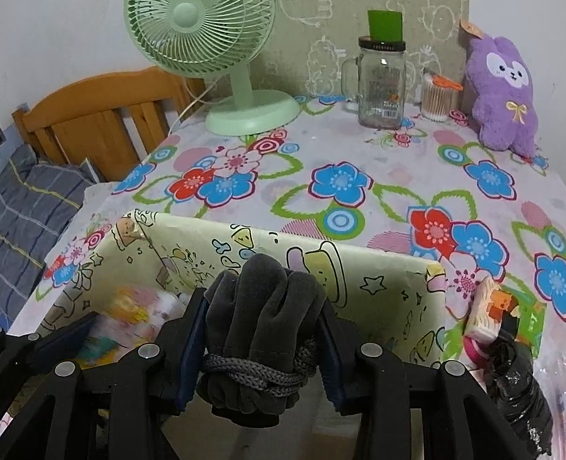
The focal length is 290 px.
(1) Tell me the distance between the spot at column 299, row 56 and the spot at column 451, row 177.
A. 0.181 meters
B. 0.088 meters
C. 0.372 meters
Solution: C
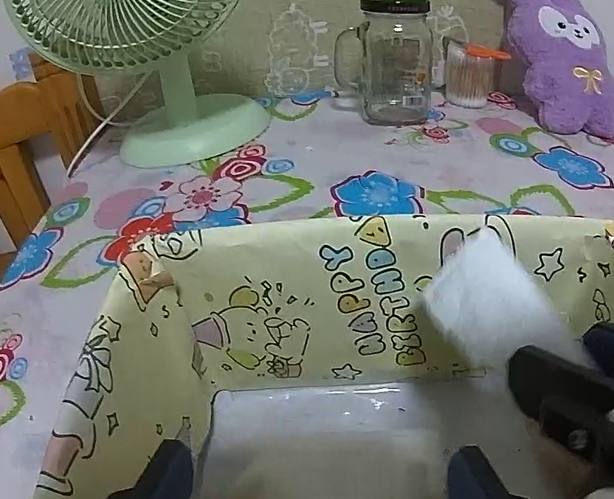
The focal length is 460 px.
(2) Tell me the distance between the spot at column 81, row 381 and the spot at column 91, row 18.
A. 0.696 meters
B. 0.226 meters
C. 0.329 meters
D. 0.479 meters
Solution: C
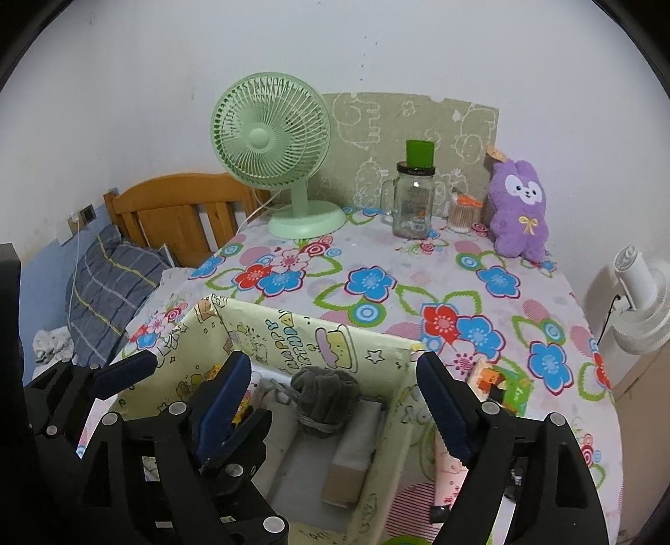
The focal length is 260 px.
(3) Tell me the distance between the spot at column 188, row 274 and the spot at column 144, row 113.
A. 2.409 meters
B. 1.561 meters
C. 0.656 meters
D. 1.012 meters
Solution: C
